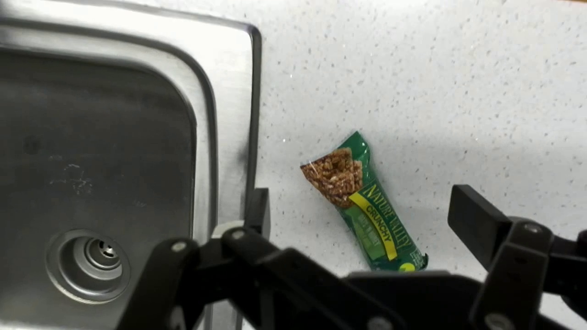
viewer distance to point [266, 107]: 10 inches.
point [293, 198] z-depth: 11 inches.
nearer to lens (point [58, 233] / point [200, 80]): Point [200, 80].
